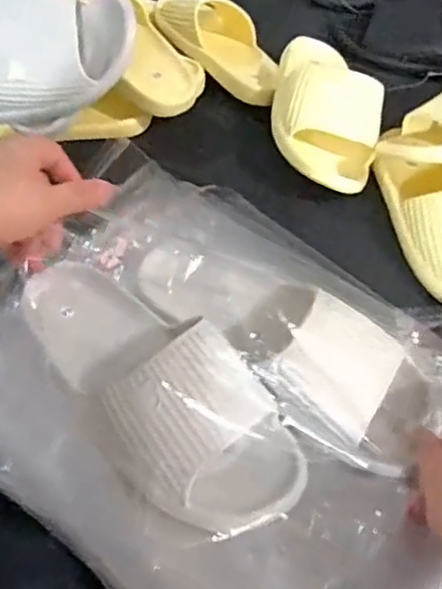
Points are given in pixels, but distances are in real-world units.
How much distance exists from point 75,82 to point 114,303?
0.24 meters

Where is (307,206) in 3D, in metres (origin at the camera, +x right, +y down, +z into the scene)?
(0.093, -0.098, 0.673)

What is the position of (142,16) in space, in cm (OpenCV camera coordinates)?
(-9.3, -32.9, 68.5)

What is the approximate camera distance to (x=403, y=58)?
0.80 meters

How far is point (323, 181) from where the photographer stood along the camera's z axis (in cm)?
62.7

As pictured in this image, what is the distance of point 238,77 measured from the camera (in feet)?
2.32

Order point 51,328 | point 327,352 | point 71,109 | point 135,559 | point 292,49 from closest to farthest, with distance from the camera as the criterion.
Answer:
point 135,559 → point 327,352 → point 51,328 → point 71,109 → point 292,49

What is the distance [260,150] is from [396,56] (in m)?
0.25

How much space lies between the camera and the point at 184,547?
15.76 inches

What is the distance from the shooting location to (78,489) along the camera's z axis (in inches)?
16.30

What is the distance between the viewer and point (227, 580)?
391 millimetres

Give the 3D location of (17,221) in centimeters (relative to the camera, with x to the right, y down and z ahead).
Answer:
(-12.5, -4.5, 35.4)

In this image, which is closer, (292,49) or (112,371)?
(112,371)

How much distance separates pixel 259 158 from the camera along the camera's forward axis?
705 mm

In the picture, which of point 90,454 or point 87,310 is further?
point 87,310

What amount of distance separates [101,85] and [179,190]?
132 mm

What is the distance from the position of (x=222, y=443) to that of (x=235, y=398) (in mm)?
31

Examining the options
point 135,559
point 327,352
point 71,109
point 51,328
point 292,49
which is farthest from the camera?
point 292,49

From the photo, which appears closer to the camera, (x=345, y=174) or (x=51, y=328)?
(x=51, y=328)

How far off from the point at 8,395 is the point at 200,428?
0.522 feet

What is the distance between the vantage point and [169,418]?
1.371 ft

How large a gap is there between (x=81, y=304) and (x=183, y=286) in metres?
0.09

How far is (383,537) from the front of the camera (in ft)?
1.34
